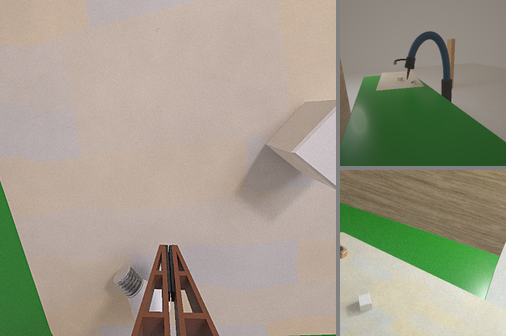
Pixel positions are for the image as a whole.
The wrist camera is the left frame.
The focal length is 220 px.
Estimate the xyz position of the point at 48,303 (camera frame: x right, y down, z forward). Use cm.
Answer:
(-11.2, 12.6, 19.4)

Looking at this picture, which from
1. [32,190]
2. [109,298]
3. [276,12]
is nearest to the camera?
[276,12]

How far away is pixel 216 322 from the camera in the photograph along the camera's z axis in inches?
7.70

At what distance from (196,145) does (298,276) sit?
0.133 m

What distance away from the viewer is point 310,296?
18.7cm

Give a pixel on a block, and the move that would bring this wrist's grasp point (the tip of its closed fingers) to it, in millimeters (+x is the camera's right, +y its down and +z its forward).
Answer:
[325, 141], offset (82, -66, -17)

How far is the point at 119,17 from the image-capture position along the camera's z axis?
0.137 meters

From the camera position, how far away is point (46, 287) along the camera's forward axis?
0.189 meters

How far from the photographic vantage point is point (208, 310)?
7.58 inches

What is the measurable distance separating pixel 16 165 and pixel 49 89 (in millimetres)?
65

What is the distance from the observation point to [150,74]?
0.145 m

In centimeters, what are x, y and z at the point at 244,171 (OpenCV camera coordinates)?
(5.4, 0.3, 16.2)

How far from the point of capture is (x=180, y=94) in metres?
0.149

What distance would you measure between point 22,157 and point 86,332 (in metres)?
0.172

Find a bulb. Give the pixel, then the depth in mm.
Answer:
[137, 290], 163 mm

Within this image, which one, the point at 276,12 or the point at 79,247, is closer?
the point at 276,12

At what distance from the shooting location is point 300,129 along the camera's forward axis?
5.19 inches
